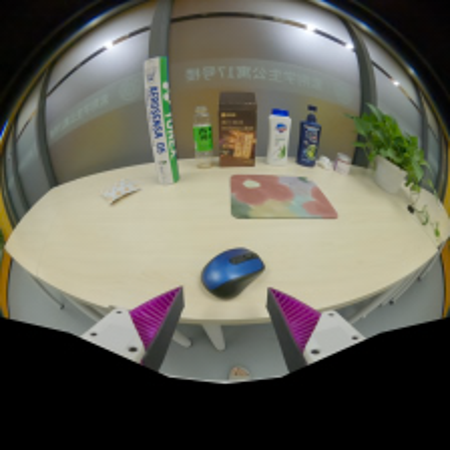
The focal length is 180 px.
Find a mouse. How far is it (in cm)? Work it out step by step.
Pixel: (232, 270)
Endpoints: (217, 257), (245, 285)
Apparent span = sqrt((245 - 217)^2 + (285 - 257)^2) = 40 px
Real span ≈ 5.3 cm
Depth = focal length * real span / apparent span = 180 * 5.3 / 40 = 23.9 cm
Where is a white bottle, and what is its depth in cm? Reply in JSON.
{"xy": [280, 121], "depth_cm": 47.4}
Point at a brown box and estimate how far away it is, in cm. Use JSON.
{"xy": [236, 109], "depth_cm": 44.0}
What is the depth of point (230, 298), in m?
0.23
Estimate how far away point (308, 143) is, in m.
0.52
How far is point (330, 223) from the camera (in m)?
0.34
